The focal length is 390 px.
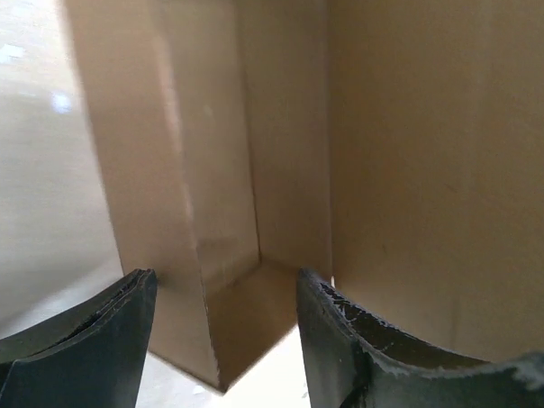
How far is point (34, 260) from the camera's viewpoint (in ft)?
0.436

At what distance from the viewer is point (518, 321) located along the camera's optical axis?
15.7 cm

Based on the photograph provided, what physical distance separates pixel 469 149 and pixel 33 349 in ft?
0.494

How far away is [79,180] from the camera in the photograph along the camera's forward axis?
0.470 feet

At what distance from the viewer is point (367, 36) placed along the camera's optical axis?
161mm

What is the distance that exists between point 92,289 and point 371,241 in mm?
128

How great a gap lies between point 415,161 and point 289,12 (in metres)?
0.085

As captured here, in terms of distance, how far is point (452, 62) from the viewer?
0.144 m

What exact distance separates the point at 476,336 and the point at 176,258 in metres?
0.131

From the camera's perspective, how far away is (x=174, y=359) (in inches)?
6.20

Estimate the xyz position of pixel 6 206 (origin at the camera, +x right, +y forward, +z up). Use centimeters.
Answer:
(-9.0, 12.3, -0.1)

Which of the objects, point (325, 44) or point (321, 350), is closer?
point (321, 350)

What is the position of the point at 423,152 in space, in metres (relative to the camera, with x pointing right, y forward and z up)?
(0.061, 0.161, 0.021)

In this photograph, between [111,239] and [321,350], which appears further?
[111,239]

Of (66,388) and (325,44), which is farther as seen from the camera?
(325,44)

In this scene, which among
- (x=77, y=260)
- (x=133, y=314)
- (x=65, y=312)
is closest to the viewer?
(x=65, y=312)

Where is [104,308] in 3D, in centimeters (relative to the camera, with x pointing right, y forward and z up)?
(-4.3, 9.6, -2.7)

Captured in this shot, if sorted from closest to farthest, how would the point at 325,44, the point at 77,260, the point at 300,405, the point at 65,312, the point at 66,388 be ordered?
the point at 66,388 < the point at 65,312 < the point at 77,260 < the point at 325,44 < the point at 300,405

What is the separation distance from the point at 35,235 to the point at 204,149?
81 millimetres

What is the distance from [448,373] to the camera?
4.3 cm

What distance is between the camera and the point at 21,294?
13.0cm

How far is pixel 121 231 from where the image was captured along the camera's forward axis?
15.3 centimetres

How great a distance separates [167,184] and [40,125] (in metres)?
0.050
